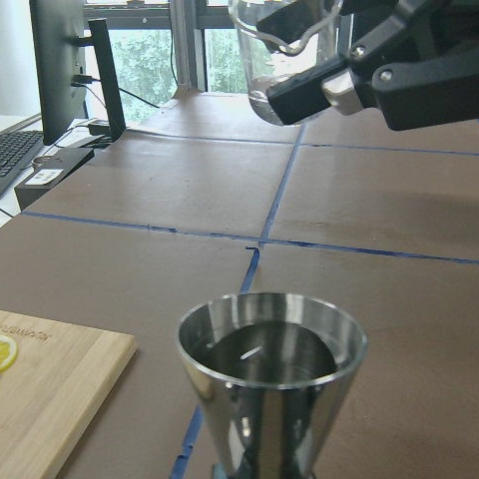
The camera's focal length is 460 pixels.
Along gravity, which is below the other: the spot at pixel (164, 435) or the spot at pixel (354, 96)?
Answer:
the spot at pixel (164, 435)
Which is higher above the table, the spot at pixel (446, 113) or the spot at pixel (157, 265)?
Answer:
the spot at pixel (446, 113)
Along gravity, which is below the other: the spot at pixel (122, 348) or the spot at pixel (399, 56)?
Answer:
the spot at pixel (122, 348)
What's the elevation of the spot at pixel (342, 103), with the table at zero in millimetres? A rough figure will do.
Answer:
287 millimeters
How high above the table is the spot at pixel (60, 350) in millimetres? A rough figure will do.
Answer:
19 millimeters
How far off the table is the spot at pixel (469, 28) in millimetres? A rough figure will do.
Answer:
318 millimeters
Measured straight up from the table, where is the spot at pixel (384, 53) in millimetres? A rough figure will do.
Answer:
308 millimeters
